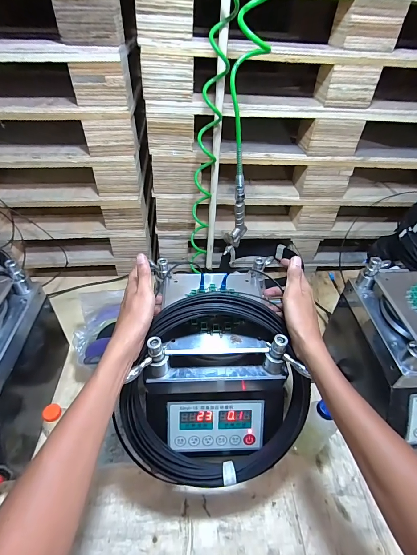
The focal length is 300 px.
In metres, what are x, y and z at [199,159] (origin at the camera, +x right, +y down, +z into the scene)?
(-0.025, -0.325, 0.828)

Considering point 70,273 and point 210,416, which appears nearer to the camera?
point 210,416

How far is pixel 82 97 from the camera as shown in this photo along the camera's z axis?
2.379 feet

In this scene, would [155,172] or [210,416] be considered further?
[155,172]

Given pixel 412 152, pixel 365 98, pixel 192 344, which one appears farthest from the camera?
pixel 412 152

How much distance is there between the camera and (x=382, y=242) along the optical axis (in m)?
0.929

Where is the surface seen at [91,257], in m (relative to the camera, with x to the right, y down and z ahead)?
(-0.420, -0.073, 1.083)

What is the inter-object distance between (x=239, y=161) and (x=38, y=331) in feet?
1.854

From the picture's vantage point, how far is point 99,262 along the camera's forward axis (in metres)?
1.085

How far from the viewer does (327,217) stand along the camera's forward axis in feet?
3.229

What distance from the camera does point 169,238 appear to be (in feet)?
3.248

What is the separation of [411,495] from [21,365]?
0.680 m

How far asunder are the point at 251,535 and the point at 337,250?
0.974 metres

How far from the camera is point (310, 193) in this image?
35.92 inches

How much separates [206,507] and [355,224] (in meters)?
0.928

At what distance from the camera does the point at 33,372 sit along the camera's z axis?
2.167 ft

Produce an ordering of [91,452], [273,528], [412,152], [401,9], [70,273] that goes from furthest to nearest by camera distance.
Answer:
[70,273], [412,152], [401,9], [273,528], [91,452]

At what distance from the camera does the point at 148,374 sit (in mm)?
439

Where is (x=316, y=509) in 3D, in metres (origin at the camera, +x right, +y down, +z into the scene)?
(0.189, 0.407, 0.525)

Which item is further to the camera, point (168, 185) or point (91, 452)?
point (168, 185)

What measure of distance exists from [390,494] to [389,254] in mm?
761

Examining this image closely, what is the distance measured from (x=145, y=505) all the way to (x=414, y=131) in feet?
4.147

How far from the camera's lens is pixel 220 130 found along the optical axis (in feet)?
2.380
